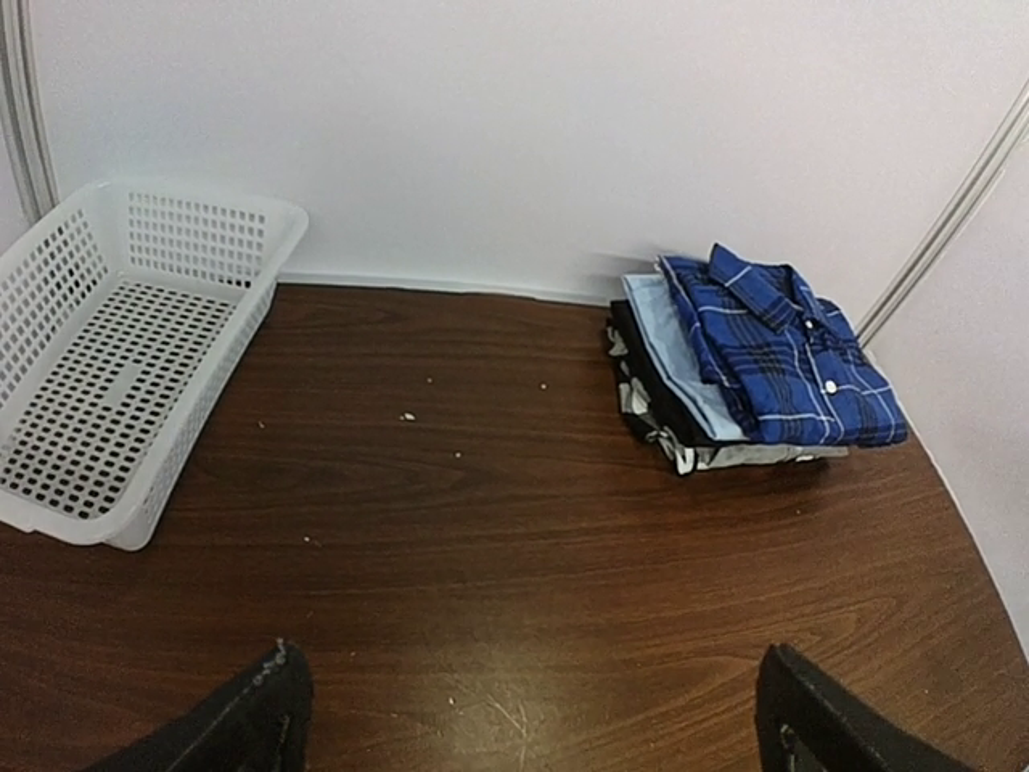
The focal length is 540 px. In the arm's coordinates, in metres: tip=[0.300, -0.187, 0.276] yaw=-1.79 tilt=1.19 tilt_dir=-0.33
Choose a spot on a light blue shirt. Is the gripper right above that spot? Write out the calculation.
Light blue shirt: pixel (672, 357)
Spot straight below the gripper: (415, 768)
Gap right in the picture ≈ 0.186 m
Gap up in the picture ≈ 0.347 m
Picture right, in the arm's axes = (cos(yaw), sin(yaw)) = (cos(-1.79), sin(-1.79)) = (-0.217, -0.976)
Picture up, in the arm's axes = (-sin(yaw), cos(yaw)) = (0.976, -0.217)
Move = gap right × picture right + gap up × picture up = 0.186 × (-0.217, -0.976) + 0.347 × (0.976, -0.217) = (0.298, -0.257) m
Target = tip + move = (0.300, -0.187) + (0.298, -0.257) = (0.598, -0.444) m
Length of the move = √(0.298² + (-0.257)²) = 0.394 m
Lined up (within 0.02 m)? 0.394 ≥ 0.02, so no
